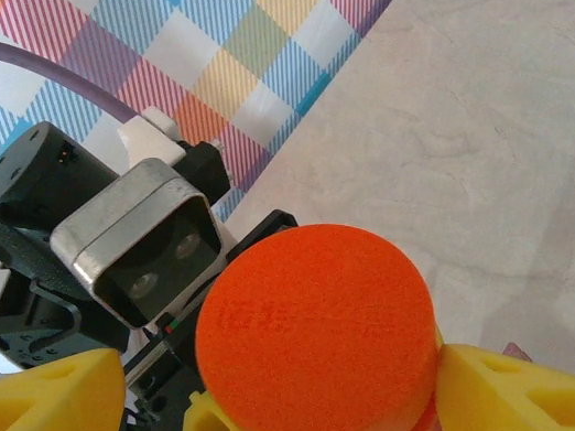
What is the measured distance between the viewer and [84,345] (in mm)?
205

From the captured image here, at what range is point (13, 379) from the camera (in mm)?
74

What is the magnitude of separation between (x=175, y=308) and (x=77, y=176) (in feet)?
0.249

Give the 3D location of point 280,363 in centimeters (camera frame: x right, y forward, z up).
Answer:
(-0.1, 8.2, -2.8)

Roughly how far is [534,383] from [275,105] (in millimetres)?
725

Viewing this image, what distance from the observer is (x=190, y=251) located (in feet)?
0.452

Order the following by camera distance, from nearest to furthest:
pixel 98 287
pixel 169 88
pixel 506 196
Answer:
pixel 98 287 → pixel 506 196 → pixel 169 88

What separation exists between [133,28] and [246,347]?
64.3cm

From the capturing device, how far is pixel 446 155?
0.476 m

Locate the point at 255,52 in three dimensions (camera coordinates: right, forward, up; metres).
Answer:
(-0.054, 0.705, 0.269)

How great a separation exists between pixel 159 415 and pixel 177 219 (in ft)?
0.224

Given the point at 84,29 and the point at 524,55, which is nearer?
the point at 524,55

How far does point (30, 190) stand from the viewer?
179 mm

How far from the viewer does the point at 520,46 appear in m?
0.475

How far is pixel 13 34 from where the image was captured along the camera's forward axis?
553 mm

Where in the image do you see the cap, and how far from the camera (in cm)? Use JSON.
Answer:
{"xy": [316, 333], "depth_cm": 8.4}

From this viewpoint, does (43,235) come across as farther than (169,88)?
No

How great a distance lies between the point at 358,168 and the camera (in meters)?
0.565
